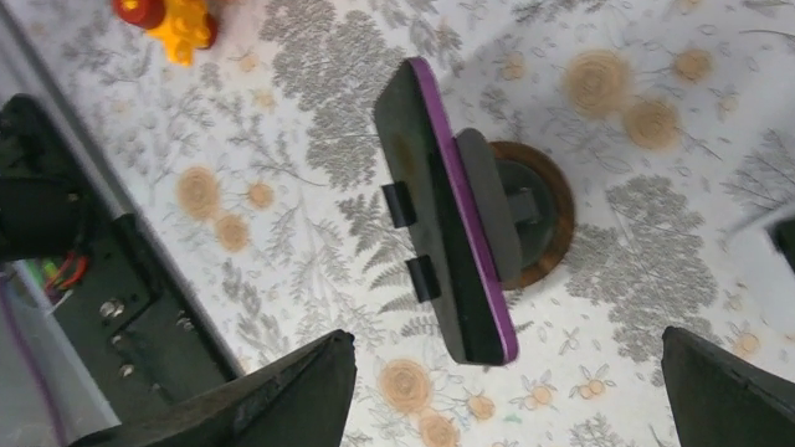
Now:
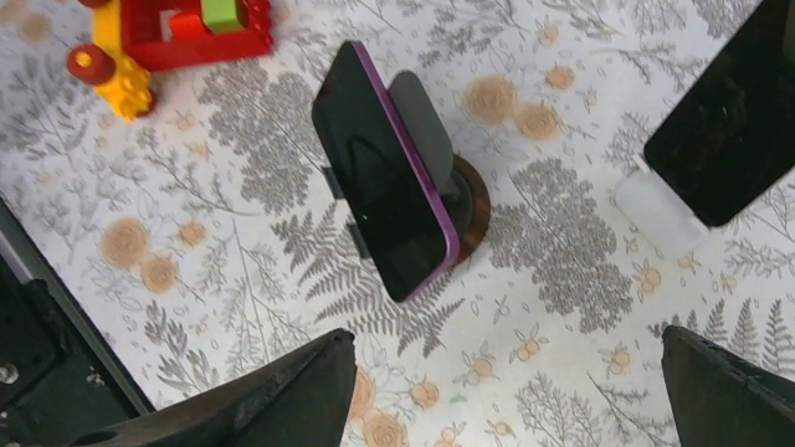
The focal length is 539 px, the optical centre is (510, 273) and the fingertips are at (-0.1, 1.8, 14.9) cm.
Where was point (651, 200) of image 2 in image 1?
[773, 256]
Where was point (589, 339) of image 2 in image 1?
[659, 393]
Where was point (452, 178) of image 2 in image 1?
[533, 193]
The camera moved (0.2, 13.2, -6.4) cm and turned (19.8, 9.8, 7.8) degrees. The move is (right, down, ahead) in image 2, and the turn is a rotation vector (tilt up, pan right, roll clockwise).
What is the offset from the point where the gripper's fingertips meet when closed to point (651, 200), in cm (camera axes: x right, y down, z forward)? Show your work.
In image 1: (773, 256)
Lens distortion: small
With the camera's turn undone = (773, 256) rotated by (-19.8, -9.8, -7.8) degrees = (682, 413)
Disparity in y = 413 - 200 = 213 px
Pixels from centre = 413 - 273 = 140 px
Depth = (focal length × move down - pixels from centre × move ahead) / disparity = (539 × 13.2 - 140 × (-6.4)) / 213 = (7114.8 - (-896)) / 213 = 8010.8 / 213 = 37.6 cm
Right of the camera = (x - centre x) × depth / focal length = (651 - 510) × 37.6 / 539 = 9.8 cm
Down from the camera = (y - centre y) × depth / focal length = (200 - 273) × 37.6 / 539 = -5.1 cm
From the fingertips = (right, down, depth) - fingertips = (9.8, -5.1, 37.6) - (-0.1, 1.8, 14.9) = (9.9, -6.9, 22.7) cm
Between the fingers? no
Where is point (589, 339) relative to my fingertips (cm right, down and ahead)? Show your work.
In image 1: (659, 393)
Lens distortion: small
With the camera's turn undone = (659, 393) rotated by (-19.8, -9.8, -7.8) degrees = (607, 586)
Disparity in y = 586 - 339 = 247 px
Pixels from centre = 586 - 273 = 313 px
Depth = (focal length × move down - pixels from centre × move ahead) / disparity = (539 × 13.2 - 313 × (-6.4)) / 247 = (7114.8 - (-2003.2)) / 247 = 9118 / 247 = 36.9 cm
Right of the camera = (x - centre x) × depth / focal length = (589 - 510) × 36.9 / 539 = 5.4 cm
Down from the camera = (y - centre y) × depth / focal length = (339 - 273) × 36.9 / 539 = 4.5 cm
From the fingertips = (right, down, depth) - fingertips = (5.4, 4.5, 36.9) - (-0.1, 1.8, 14.9) = (5.5, 2.7, 22.0) cm
Between the fingers? no
